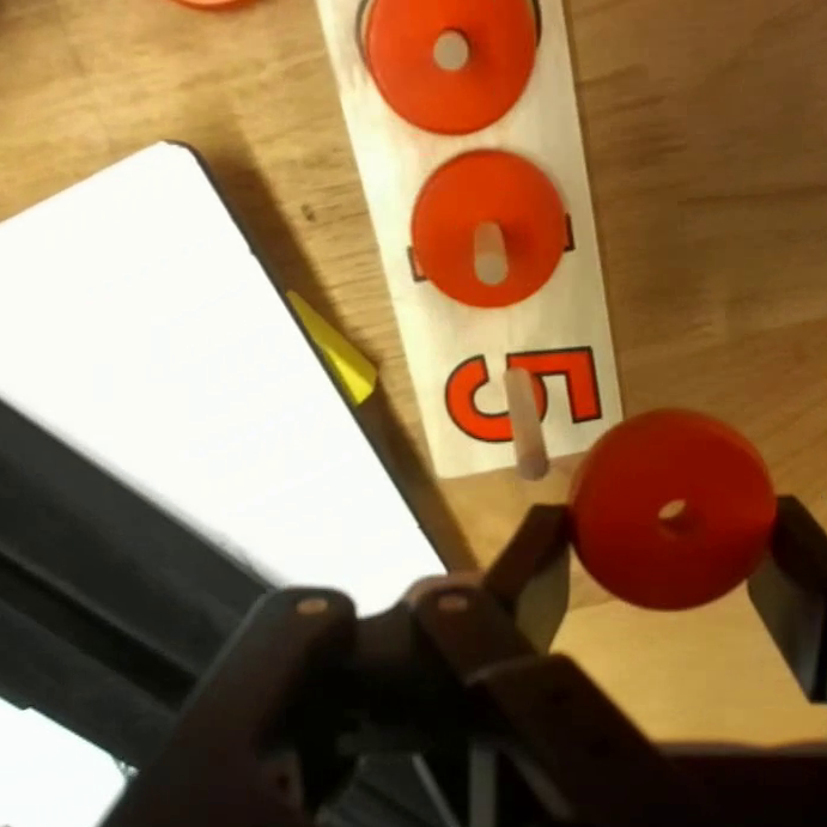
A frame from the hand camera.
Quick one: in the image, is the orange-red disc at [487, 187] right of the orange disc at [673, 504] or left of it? Left.
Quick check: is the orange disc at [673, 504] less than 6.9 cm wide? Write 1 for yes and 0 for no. 1
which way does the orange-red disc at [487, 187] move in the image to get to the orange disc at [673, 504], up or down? Down.
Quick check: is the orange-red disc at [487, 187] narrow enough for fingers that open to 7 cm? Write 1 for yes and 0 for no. 1
